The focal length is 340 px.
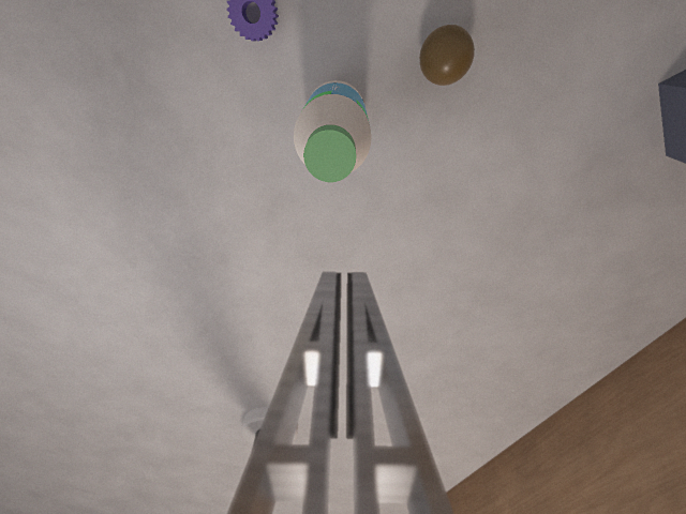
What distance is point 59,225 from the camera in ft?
1.198

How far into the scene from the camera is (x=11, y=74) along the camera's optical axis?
286 millimetres

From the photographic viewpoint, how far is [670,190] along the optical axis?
0.335 meters

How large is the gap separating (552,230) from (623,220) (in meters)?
0.070

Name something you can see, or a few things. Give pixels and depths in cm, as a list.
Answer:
- gear [247,26]: 25.5 cm
- bottle [331,138]: 18.9 cm
- ball [446,55]: 24.1 cm

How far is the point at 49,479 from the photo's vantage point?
68.3 centimetres

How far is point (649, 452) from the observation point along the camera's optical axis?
0.475 m

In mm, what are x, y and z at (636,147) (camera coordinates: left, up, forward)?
(-268, 101, 313)

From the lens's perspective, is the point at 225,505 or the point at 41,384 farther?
the point at 225,505

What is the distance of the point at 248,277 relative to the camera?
15.77 inches

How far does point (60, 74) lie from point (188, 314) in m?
0.272

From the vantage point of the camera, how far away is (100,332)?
45.3cm

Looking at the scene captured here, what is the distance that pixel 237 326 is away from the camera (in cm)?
44.4

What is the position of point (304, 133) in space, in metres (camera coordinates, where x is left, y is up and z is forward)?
(0.023, 0.076, 0.210)

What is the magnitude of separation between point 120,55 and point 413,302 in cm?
37.3

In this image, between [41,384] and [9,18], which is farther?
[41,384]

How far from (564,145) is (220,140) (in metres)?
0.315

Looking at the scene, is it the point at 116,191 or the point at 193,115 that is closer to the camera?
the point at 193,115
